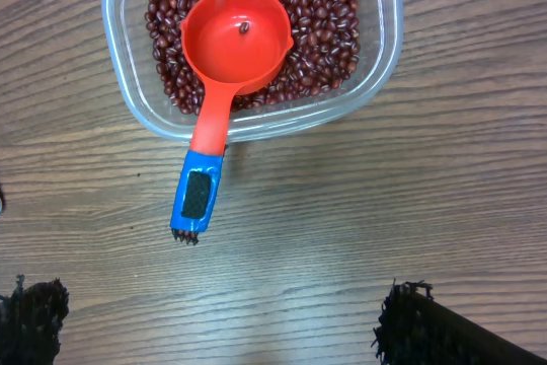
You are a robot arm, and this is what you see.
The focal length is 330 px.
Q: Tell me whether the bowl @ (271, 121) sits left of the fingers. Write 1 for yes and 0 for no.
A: 0
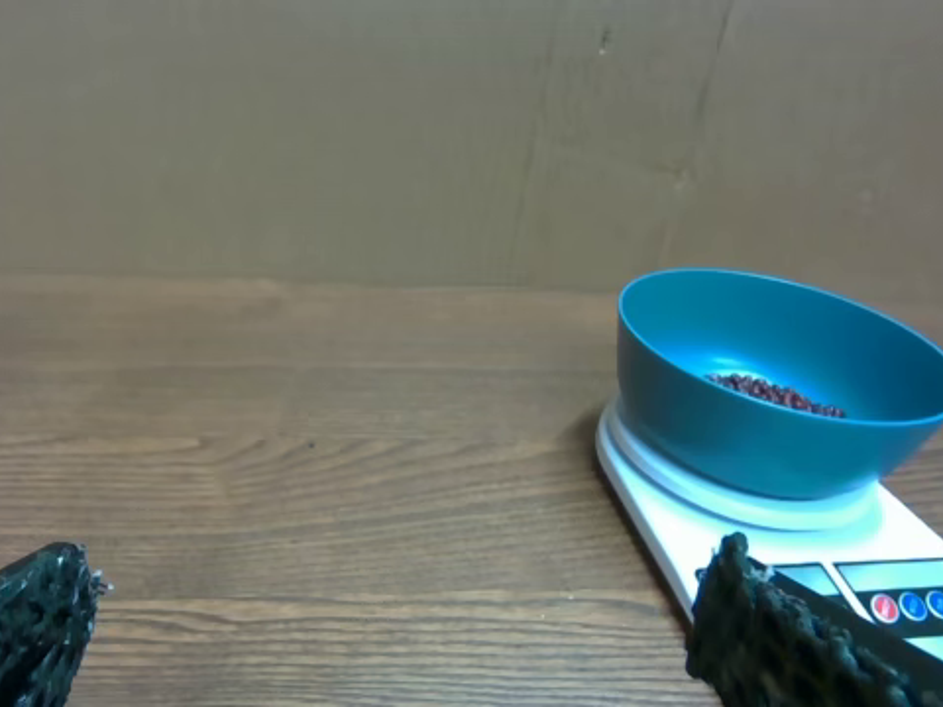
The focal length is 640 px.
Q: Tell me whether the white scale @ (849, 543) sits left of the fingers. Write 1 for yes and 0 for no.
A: 0
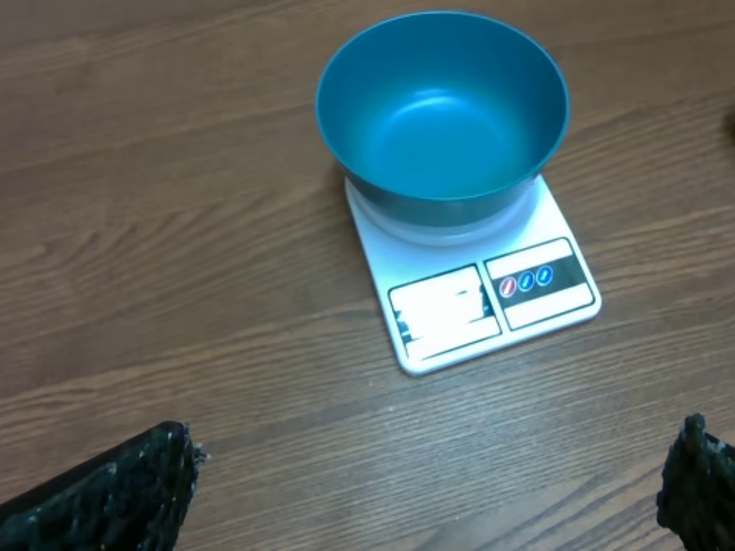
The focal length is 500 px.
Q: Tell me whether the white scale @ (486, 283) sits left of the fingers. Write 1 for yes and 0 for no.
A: 0
